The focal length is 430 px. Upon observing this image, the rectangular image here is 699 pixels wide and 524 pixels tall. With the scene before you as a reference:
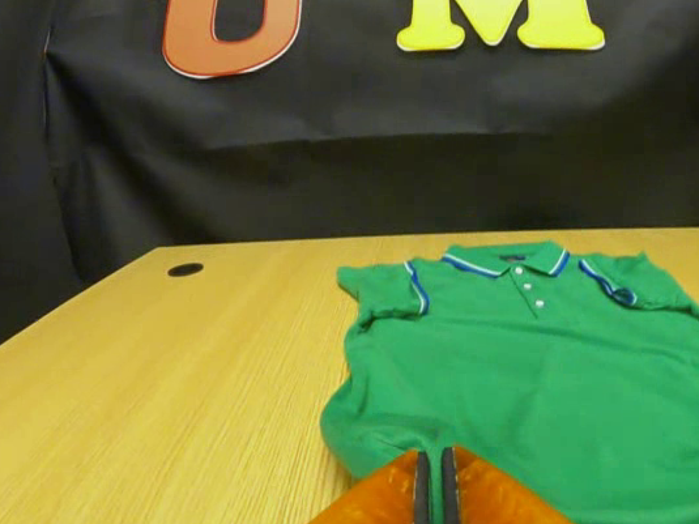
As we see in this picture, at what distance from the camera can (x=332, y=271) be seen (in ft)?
1.628

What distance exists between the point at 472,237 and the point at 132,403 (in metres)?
0.492

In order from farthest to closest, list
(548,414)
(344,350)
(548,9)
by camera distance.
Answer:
(548,9) > (344,350) > (548,414)

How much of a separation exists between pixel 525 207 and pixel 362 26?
0.424 metres

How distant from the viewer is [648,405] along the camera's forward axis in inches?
7.06

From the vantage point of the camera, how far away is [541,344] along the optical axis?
0.266m

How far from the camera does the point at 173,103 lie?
64.2 cm

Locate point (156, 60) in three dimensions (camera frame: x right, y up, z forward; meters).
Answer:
(-0.376, 0.420, 0.631)

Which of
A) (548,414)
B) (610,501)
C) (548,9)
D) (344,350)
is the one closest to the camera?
(610,501)

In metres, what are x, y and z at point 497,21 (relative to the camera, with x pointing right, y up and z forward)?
(0.204, 0.436, 0.526)

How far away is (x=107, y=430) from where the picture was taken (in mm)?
227

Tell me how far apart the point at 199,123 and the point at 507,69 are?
500 mm

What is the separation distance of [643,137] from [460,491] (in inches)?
26.67

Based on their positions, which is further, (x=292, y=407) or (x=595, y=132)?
(x=595, y=132)

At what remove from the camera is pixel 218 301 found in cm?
43.7

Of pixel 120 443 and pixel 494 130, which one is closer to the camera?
pixel 120 443

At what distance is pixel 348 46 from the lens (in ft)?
1.930

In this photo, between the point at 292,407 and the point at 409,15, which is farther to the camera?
the point at 409,15

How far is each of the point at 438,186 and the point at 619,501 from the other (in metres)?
0.543

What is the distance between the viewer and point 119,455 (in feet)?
0.670

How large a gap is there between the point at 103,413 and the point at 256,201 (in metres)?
0.471

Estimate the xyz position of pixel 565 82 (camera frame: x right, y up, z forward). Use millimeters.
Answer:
(311, 324, 526)

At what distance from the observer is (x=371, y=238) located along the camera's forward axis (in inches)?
24.42
